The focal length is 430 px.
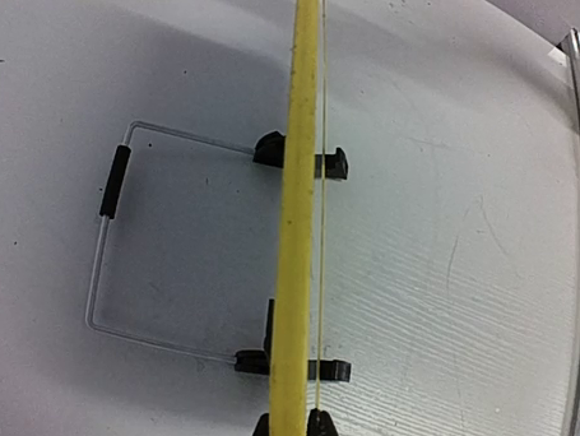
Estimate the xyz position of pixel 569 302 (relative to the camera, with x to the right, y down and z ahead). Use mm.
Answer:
(269, 84, 355)

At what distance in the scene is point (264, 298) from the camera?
0.292 meters

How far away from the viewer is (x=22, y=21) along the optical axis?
13.24 inches

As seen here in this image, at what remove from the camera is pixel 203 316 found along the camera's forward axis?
0.277m

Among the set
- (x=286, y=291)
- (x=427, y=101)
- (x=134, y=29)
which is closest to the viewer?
(x=286, y=291)

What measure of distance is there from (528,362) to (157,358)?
0.294 meters

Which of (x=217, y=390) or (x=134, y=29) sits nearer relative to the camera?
(x=217, y=390)

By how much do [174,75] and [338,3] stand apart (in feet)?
0.715

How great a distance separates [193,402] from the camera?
25.1 cm

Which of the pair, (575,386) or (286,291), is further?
(575,386)

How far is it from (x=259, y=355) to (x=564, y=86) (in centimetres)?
54.8

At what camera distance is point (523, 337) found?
1.073ft

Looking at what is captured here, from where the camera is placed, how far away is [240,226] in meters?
0.309

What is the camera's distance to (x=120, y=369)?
0.815ft

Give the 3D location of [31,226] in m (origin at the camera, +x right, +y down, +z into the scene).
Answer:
(-0.182, 0.007, 0.269)

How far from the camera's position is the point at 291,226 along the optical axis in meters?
0.072

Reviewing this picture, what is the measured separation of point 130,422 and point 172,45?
31.0 cm

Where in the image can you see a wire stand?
(96,278)
